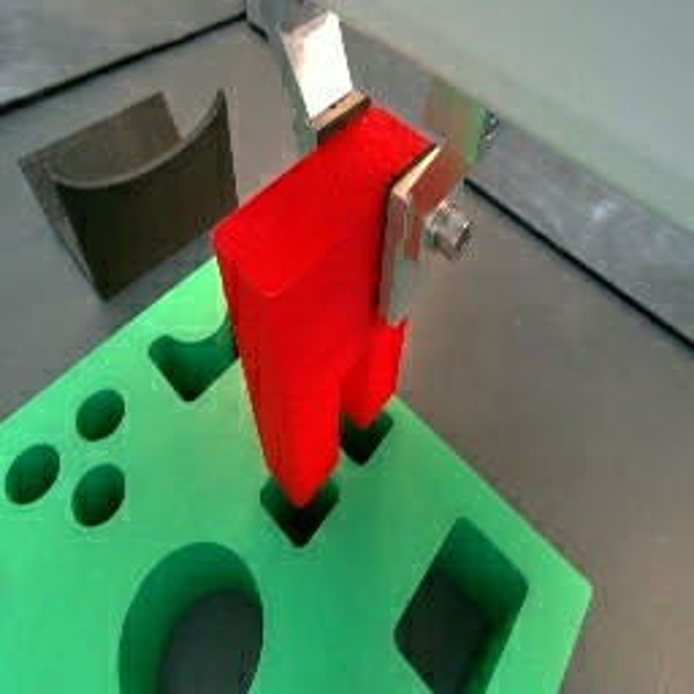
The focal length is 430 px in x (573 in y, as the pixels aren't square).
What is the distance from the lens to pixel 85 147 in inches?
13.07

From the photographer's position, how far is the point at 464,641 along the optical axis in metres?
0.206

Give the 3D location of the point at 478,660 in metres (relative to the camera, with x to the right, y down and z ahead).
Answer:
(0.063, 0.106, 0.191)

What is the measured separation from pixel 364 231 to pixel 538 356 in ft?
0.732

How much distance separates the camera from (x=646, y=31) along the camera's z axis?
55mm

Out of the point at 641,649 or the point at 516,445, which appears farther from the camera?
the point at 516,445

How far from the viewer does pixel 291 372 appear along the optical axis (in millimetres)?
123

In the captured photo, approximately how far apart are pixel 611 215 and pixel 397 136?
11.04 inches

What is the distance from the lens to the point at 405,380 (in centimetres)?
27.9

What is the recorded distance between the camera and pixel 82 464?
0.186 metres

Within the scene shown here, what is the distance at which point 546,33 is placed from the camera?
0.204ft

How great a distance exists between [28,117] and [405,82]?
1.187 ft

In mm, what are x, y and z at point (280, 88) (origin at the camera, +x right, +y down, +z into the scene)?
(-62, -210, 451)

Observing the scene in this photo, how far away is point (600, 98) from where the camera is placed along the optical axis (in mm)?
61

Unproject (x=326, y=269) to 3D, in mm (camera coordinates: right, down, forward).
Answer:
(-3, -16, 113)

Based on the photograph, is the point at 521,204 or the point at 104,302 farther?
the point at 521,204

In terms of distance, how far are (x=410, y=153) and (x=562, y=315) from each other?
241 millimetres

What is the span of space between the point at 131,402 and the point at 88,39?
381mm

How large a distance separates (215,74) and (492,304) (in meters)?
0.350

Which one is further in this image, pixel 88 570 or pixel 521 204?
pixel 521 204

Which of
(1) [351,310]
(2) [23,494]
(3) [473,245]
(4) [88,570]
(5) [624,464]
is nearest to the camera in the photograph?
(1) [351,310]

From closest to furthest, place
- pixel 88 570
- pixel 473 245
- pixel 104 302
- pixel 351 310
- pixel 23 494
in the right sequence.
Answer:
1. pixel 351 310
2. pixel 88 570
3. pixel 23 494
4. pixel 104 302
5. pixel 473 245

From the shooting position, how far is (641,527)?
0.788 ft
